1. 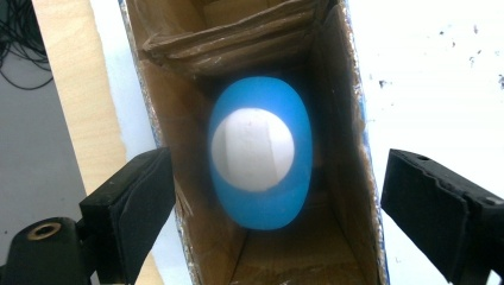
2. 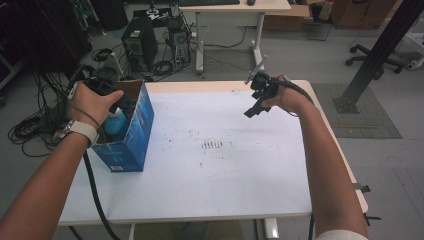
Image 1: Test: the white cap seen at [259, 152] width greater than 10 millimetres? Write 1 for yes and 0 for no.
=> 1
